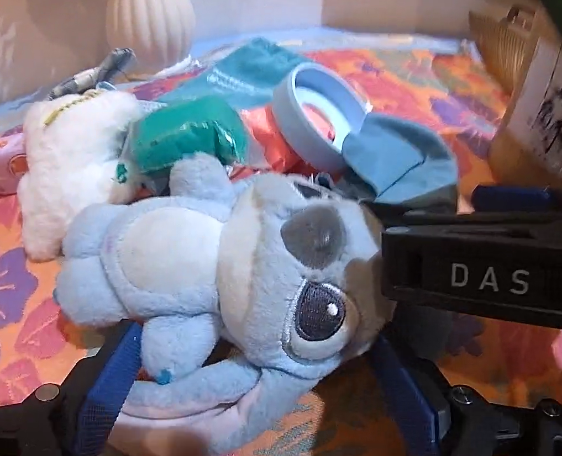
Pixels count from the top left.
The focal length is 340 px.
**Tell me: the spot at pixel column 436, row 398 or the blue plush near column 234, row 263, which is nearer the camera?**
Between the spot at pixel column 436, row 398 and the blue plush near column 234, row 263, the one that comes first in depth is the spot at pixel column 436, row 398.

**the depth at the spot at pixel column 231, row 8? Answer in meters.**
From the viewpoint of this photo, the spot at pixel column 231, row 8 is 0.377 meters away.

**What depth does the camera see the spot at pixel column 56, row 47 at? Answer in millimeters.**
Seen from the camera, the spot at pixel column 56, row 47 lies at a depth of 315 millimeters.

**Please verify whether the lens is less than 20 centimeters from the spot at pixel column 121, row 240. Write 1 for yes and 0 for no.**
1

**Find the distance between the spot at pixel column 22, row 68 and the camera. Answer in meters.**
Seen from the camera, the spot at pixel column 22, row 68 lies at a depth of 0.309 meters.

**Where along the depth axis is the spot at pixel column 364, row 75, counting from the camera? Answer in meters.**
The estimated depth of the spot at pixel column 364, row 75 from the camera is 0.298 meters.

